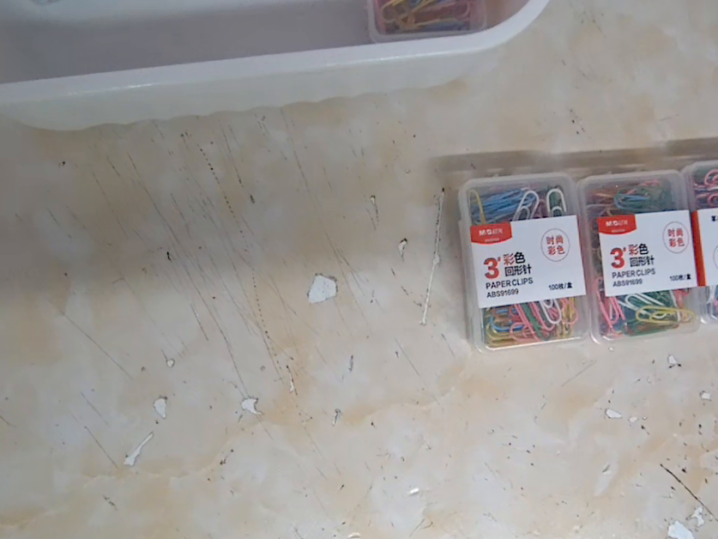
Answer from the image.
<question>What's the depth to the spot at pixel 93,521?</question>
<answer>0.240 meters</answer>
<question>What's the range from the camera to the spot at pixel 240,279?</question>
<answer>0.252 meters</answer>
<question>At what distance from the camera does the spot at pixel 477,121 appear?</question>
<answer>0.266 meters</answer>
<question>What is the depth value of the spot at pixel 686,286?</question>
<answer>0.242 meters</answer>
<question>Measure the straight-line distance from the spot at pixel 686,286 to the spot at pixel 105,489.</question>
<answer>0.259 meters</answer>
